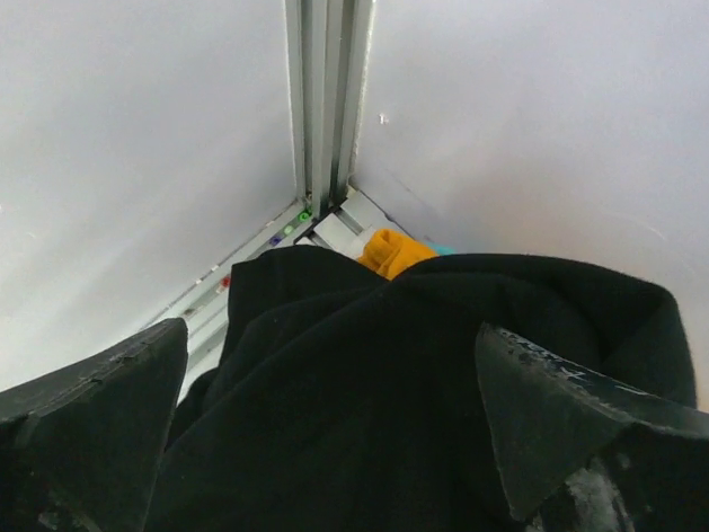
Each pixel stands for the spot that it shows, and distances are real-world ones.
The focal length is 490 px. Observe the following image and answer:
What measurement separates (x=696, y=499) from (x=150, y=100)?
221mm

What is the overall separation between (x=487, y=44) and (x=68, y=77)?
161mm

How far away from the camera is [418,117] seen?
0.26m

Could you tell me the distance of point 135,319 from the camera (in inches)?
13.32

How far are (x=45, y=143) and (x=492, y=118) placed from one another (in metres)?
0.19

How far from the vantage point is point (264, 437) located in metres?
0.20

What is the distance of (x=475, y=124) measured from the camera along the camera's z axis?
23.6 cm

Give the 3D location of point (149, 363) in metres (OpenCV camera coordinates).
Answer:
(-0.050, 0.024, 0.115)

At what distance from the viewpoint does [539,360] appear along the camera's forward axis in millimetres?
107

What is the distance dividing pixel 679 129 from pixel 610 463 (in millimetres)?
135

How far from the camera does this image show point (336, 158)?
355 mm

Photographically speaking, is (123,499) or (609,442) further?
(123,499)

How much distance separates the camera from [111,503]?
0.10m

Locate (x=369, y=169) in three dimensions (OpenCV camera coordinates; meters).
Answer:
(0.010, -0.069, 0.348)

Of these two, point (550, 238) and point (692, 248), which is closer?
point (692, 248)

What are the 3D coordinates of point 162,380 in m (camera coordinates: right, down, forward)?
(-0.050, 0.030, 0.124)

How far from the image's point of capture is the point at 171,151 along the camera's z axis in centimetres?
24.2

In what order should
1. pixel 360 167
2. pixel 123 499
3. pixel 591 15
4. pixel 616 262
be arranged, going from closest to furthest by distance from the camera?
pixel 123 499
pixel 591 15
pixel 616 262
pixel 360 167

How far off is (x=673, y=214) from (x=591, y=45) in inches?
2.86

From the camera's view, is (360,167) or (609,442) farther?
(360,167)

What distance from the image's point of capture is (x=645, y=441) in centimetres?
6.8

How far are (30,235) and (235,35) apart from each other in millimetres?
129

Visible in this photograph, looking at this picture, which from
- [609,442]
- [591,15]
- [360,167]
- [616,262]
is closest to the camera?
[609,442]
